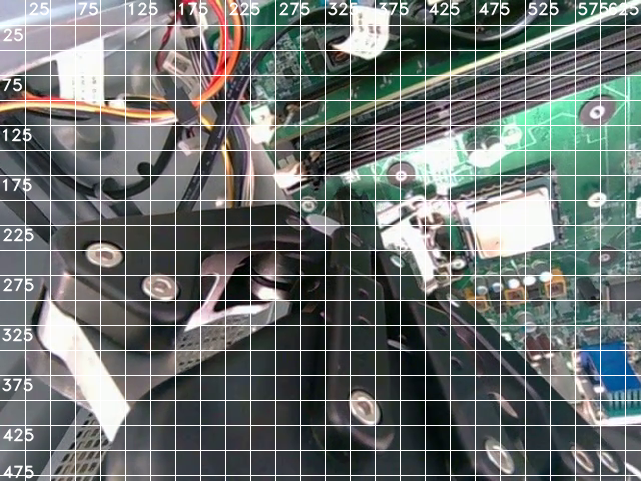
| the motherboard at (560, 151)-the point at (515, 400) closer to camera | The point at (515, 400) |
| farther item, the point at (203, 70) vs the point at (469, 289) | The point at (469, 289) |
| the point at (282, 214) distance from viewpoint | 11.5 cm |
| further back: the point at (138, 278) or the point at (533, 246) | The point at (533, 246) |
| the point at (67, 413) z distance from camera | 17.5 cm |
